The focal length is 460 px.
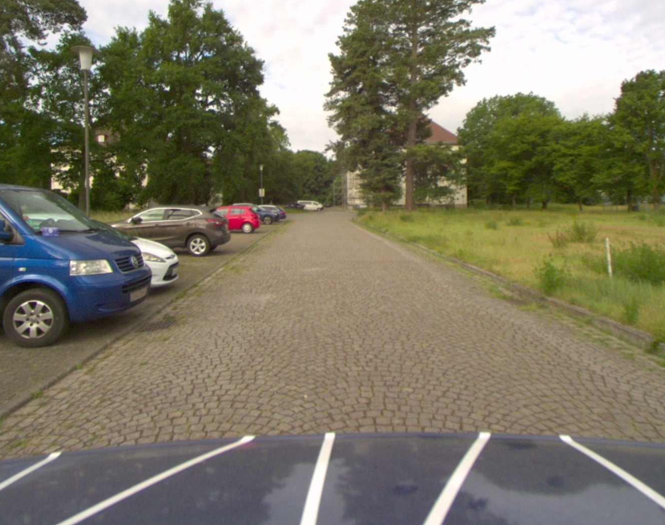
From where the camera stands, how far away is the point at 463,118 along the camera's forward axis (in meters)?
71.8

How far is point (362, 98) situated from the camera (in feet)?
146

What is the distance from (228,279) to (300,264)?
230cm

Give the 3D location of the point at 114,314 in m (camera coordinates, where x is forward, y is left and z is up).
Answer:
(5.64, 2.62, -0.60)

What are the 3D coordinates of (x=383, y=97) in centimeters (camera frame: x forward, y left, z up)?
(4458, -520, 1665)

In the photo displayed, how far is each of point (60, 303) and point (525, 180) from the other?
53286mm

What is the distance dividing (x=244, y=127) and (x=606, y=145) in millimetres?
37257

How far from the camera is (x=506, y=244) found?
1595 cm

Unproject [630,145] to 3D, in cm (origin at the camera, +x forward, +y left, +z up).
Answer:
(3872, -2588, 1017)

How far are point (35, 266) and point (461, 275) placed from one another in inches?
329

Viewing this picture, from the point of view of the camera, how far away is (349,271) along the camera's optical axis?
35.1 feet

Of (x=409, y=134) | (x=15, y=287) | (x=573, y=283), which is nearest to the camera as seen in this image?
(x=15, y=287)

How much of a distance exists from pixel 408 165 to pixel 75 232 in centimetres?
4176

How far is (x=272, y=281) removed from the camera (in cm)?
1007

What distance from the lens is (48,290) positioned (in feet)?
17.1

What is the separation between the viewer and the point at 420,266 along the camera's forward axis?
11.7m

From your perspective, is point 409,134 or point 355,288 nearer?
point 355,288

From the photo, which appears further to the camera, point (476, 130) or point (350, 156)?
point (476, 130)

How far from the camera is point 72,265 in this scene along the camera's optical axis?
17.5 ft

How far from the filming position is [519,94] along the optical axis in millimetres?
64558

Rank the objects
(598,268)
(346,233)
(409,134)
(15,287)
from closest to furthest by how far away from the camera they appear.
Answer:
(15,287) → (598,268) → (346,233) → (409,134)

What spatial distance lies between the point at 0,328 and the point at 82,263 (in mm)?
1057

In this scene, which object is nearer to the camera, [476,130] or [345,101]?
[345,101]
